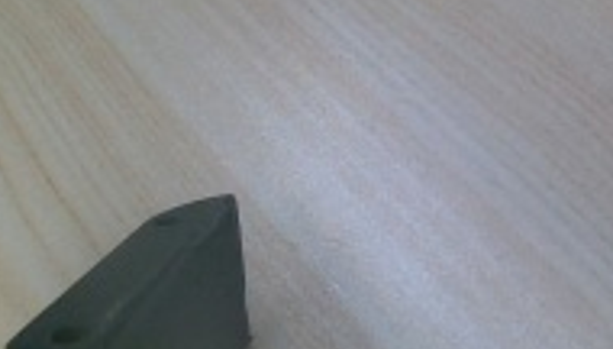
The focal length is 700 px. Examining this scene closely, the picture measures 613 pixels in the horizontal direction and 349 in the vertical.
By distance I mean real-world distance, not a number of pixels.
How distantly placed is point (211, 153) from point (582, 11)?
2.88 inches

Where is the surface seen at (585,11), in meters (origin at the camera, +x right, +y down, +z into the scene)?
(0.053, -0.031, 0.127)

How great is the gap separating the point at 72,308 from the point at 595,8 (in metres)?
0.104

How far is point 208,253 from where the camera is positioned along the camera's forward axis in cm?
8.4

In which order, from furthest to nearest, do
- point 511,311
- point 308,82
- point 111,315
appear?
point 308,82 → point 511,311 → point 111,315

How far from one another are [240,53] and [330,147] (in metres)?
0.028

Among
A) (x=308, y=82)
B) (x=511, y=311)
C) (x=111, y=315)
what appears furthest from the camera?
(x=308, y=82)

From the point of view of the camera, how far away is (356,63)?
0.427 ft

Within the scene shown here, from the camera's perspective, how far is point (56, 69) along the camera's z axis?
0.465ft

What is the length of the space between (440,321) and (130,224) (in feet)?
0.173

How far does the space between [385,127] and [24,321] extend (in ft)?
0.208

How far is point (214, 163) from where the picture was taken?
4.91 inches

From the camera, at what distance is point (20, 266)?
0.397 ft

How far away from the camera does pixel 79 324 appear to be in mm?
68

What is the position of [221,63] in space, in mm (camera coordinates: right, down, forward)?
(-15, -20, 136)

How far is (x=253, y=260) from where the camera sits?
0.114m

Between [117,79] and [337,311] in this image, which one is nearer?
[337,311]

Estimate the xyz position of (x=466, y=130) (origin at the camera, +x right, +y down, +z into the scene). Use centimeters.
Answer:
(2.8, -0.8, 11.8)

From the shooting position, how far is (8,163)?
132 mm

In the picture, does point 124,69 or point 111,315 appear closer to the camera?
point 111,315

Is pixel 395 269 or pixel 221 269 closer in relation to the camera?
pixel 221 269

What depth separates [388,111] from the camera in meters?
0.124
